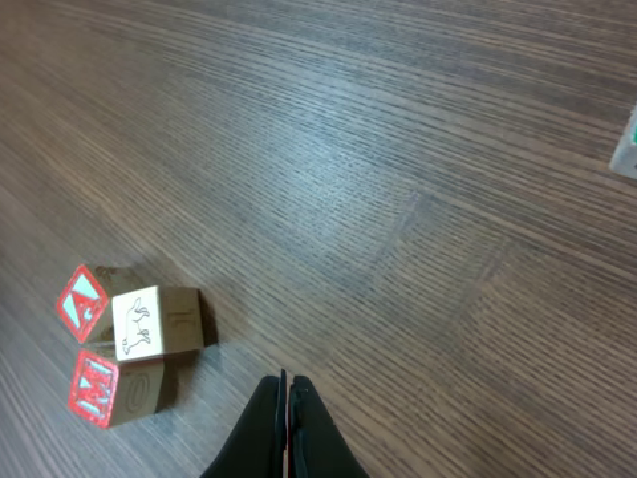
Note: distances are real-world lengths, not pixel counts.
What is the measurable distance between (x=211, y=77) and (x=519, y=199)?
0.162 metres

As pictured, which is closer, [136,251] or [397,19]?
[397,19]

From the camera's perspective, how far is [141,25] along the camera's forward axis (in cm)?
25.5

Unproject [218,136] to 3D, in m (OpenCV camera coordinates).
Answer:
(-0.052, -0.053, 0.220)

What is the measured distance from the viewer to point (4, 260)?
11.12 inches

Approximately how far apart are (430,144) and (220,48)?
0.127 m

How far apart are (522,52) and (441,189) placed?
2.30 inches

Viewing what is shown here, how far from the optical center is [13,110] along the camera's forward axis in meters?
0.301

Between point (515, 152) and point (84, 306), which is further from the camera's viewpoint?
point (84, 306)

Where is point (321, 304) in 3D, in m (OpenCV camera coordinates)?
(0.001, 0.028, 0.186)

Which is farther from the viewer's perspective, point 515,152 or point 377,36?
point 377,36

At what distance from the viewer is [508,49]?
0.553 ft

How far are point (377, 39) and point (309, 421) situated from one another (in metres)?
0.170

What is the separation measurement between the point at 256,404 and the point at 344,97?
0.151 meters

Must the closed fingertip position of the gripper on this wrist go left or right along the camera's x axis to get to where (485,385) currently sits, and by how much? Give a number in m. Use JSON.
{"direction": "right", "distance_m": 0.066}

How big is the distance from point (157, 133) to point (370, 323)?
159 millimetres

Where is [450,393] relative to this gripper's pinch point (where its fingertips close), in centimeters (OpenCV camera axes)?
(5.6, 2.2, 6.7)

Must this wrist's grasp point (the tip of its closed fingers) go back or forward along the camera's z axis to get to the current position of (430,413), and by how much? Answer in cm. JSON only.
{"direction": "forward", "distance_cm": 6.9}

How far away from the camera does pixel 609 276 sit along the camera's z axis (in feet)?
0.484

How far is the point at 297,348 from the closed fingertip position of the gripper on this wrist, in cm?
9.4

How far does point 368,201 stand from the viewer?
183mm

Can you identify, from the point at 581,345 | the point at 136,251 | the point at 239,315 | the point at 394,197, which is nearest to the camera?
the point at 581,345

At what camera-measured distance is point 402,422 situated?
167mm

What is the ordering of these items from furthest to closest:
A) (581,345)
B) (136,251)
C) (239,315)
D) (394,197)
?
(136,251) → (239,315) → (394,197) → (581,345)

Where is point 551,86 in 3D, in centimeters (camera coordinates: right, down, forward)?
(8.4, -5.5, 16.1)

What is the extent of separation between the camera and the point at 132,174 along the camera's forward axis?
242 mm

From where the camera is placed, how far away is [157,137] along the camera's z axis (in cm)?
23.8
